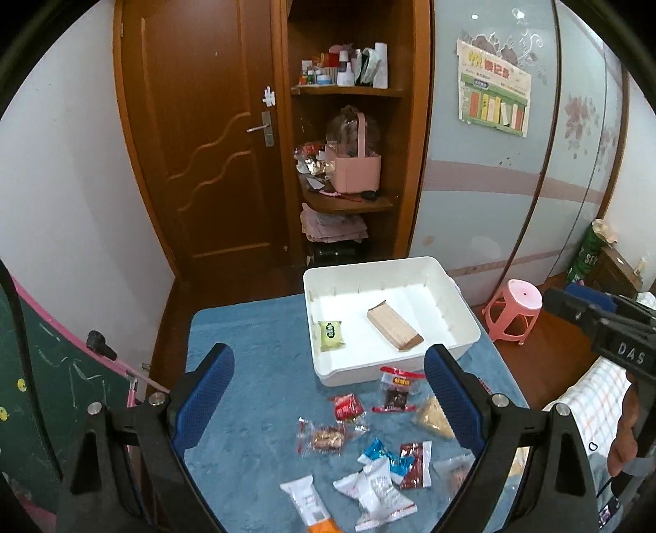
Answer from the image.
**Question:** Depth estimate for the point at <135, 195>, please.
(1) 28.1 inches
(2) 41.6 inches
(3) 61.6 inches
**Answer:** 2

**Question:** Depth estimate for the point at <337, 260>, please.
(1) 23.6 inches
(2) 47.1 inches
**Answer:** 2

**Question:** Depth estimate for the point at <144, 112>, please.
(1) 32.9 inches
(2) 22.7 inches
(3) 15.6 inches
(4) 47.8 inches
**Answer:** 1

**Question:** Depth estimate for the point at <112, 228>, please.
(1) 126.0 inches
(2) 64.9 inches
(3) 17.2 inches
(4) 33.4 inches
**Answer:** 4

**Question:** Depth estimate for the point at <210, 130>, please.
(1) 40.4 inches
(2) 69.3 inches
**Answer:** 1

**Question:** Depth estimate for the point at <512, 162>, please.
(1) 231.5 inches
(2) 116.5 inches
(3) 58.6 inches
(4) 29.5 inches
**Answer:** 4

